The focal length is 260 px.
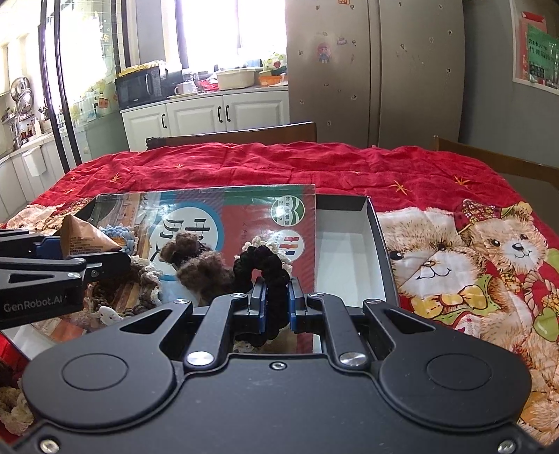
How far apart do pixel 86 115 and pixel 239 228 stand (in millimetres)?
2018

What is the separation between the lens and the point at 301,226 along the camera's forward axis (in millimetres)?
216

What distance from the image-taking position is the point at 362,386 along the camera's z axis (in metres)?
0.05

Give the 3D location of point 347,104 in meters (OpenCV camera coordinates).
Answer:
(0.327, -0.545, 1.118)

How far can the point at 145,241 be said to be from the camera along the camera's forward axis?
22.9cm

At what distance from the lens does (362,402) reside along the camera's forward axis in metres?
0.04

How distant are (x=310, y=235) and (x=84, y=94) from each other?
83.96 inches

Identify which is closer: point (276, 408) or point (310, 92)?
point (276, 408)

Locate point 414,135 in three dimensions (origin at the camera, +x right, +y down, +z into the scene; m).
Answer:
(0.677, -0.421, 1.118)

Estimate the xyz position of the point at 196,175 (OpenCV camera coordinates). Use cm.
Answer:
(-12.1, -6.6, 36.9)

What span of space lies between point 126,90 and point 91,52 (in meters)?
0.51

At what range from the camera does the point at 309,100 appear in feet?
3.75

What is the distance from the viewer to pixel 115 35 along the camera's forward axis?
1.46m

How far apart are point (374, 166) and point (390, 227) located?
16.0 cm

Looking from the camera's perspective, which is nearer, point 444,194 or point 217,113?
point 444,194

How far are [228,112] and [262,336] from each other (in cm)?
165.9

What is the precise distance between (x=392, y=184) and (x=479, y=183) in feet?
0.52

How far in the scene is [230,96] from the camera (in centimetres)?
151.1

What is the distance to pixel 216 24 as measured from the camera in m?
1.62

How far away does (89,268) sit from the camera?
127 mm

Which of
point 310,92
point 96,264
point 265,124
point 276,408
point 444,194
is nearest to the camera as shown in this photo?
point 276,408

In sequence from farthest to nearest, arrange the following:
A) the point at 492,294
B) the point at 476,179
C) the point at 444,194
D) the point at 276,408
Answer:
the point at 476,179 > the point at 444,194 > the point at 492,294 > the point at 276,408

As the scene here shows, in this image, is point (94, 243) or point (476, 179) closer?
point (94, 243)
